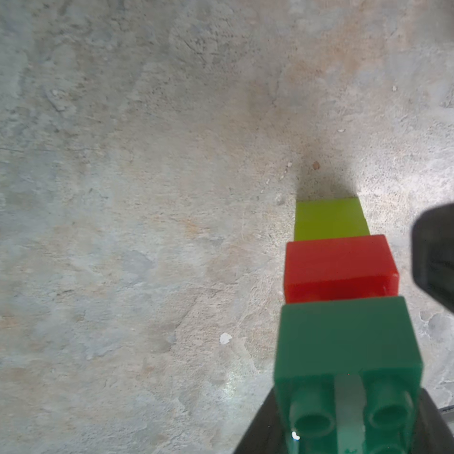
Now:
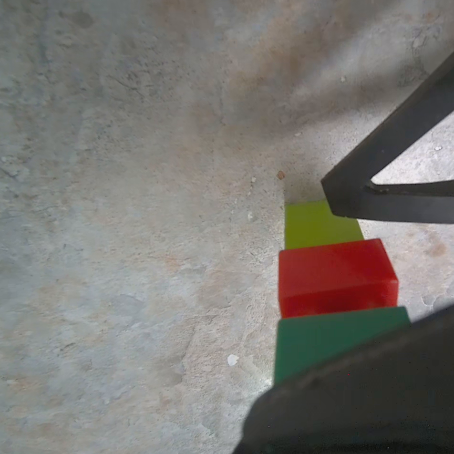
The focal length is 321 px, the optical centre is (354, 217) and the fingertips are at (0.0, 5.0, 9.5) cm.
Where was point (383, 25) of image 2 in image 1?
[441, 47]
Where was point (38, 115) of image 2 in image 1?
[100, 58]
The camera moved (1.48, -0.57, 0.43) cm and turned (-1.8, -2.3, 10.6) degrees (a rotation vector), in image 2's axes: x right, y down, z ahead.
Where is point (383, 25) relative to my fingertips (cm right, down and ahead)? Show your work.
In image 1: (441, 47)
Lens distortion: small
Without the rotation = (441, 47) rotated by (1.8, 2.3, -10.6) degrees = (422, 17)
Parallax in x = 422 - 383 = 39 px
Pixels from centre = 422 - 354 = 68 px
Depth = (focal length * move right - pixels from centre * move ahead) / parallax = (321 * 1.48 - 68 * 0.43) / 39 = (475.08 - 29.24) / 39 = 445.84 / 39 = 11.4 cm
Right of the camera: about 1.0 cm
Down from the camera: about -6.4 cm
Offset = (right, down, depth) - fingertips = (1.0, -6.4, 11.4) - (0.0, 5.0, 9.5) = (1.0, -11.4, 1.9) cm
Between the fingers? no
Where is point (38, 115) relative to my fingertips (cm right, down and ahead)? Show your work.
In image 1: (100, 58)
Lens distortion: small
Without the rotation = (100, 58) rotated by (1.8, 2.3, -10.6) degrees = (92, 98)
Parallax in x = 92 - 38 = 54 px
Pixels from centre = 92 - 354 = -262 px
Depth = (focal length * move right - pixels from centre * move ahead) / parallax = (321 * 1.48 - (-262) * 0.43) / 54 = (475.08 - (-112.66)) / 54 = 587.74 / 54 = 10.9 cm
Right of the camera: about -10.7 cm
Down from the camera: about -3.3 cm
Offset = (right, down, depth) - fingertips = (-10.7, -3.3, 10.9) - (0.0, 5.0, 9.5) = (-10.7, -8.3, 1.4) cm
Between the fingers? no
